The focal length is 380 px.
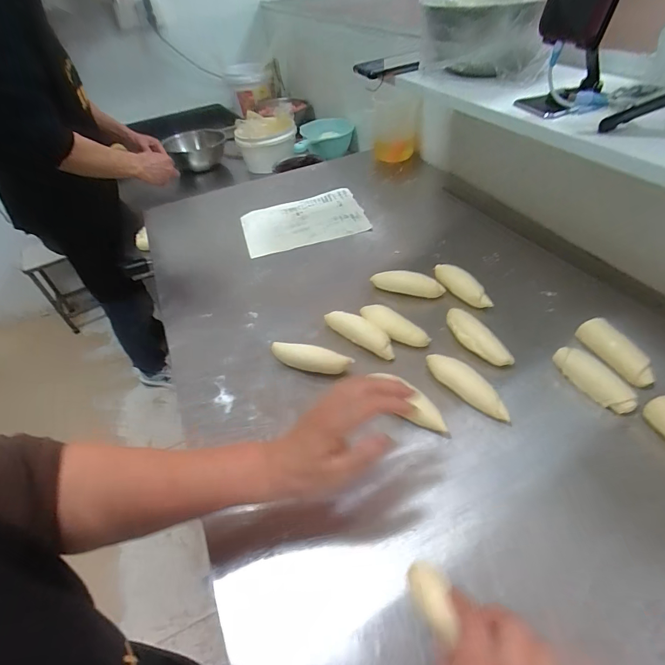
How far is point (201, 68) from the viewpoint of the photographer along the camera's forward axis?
155.1 centimetres

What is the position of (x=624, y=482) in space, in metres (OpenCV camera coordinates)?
(0.297, 0.152, 0.386)

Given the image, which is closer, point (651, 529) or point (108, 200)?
point (651, 529)

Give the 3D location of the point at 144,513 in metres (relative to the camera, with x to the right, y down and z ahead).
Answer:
(-0.149, 0.143, 0.301)

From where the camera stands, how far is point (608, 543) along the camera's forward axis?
349mm

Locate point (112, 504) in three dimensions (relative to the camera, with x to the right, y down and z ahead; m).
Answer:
(-0.171, 0.134, 0.297)

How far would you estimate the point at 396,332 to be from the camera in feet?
1.763

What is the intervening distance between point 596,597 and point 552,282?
16.67 inches

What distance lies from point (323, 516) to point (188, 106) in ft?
5.614

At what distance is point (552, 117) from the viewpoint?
439mm

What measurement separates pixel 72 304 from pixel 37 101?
151.8cm

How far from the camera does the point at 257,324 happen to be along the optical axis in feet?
1.958

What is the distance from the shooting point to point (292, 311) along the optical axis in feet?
2.058

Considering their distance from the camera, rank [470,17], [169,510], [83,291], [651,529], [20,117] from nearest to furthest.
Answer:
[169,510] → [651,529] → [470,17] → [20,117] → [83,291]

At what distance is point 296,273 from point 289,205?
232mm

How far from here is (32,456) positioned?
28.6 cm

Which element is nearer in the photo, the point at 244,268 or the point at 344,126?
the point at 244,268

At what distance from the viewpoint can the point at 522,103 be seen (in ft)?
1.564

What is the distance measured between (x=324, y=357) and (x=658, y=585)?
1.278 ft

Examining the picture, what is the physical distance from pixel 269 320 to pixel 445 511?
0.367m

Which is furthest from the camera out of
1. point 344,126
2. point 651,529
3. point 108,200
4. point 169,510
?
point 344,126

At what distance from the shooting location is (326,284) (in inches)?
26.42

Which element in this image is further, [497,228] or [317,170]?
[317,170]
